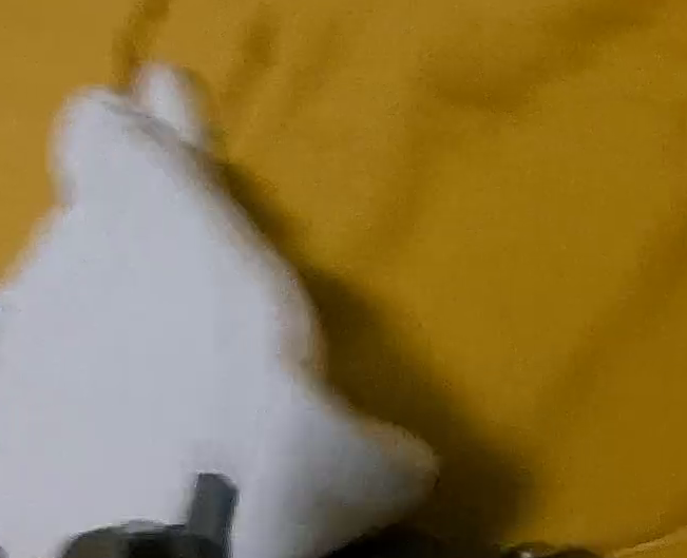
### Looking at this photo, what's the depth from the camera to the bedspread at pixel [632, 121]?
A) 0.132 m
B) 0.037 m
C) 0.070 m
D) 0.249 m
A)

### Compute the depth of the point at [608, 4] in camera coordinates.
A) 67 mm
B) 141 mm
B)

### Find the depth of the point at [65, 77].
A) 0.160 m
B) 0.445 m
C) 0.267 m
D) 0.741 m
B)

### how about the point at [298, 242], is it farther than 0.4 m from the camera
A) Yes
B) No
B)

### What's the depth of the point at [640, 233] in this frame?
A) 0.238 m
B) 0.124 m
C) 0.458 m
B)

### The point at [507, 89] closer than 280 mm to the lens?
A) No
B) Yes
B)

